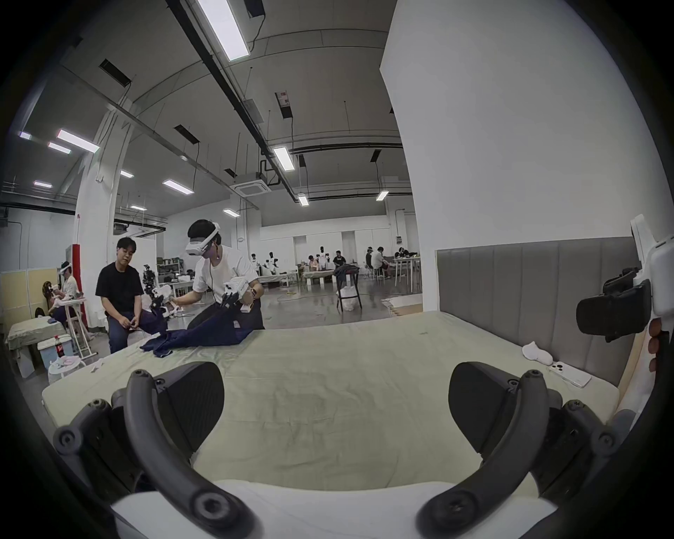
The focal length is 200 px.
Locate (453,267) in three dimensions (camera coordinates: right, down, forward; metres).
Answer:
(0.630, -0.017, 0.965)

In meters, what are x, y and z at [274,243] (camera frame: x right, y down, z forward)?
(-2.520, -1.074, 7.746)

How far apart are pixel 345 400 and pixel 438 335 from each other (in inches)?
21.01

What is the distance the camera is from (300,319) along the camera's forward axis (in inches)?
124.20

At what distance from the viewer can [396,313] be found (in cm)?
273.7

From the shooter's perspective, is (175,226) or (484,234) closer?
(484,234)

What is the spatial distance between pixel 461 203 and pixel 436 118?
63.6 centimetres

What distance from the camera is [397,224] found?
8135mm

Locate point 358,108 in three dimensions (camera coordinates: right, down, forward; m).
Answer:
(0.622, -4.670, 4.495)

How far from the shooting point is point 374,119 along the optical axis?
196.11 inches

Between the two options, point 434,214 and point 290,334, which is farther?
point 434,214

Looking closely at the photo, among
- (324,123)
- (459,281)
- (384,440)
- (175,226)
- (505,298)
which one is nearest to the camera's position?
(384,440)

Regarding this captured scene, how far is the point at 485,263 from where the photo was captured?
715 mm

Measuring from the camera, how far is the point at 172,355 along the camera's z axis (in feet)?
2.234

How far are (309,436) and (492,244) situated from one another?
101.7 cm

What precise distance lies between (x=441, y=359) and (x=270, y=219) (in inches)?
324.35

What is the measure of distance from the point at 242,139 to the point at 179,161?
2.516 m

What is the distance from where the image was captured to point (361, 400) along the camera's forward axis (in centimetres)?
45.4

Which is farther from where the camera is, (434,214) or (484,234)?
(434,214)

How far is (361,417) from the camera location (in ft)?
1.272

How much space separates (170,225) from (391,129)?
10.639 meters

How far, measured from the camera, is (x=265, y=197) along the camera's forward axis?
25.570 feet

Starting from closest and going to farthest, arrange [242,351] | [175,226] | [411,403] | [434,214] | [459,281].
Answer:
1. [411,403]
2. [242,351]
3. [459,281]
4. [434,214]
5. [175,226]
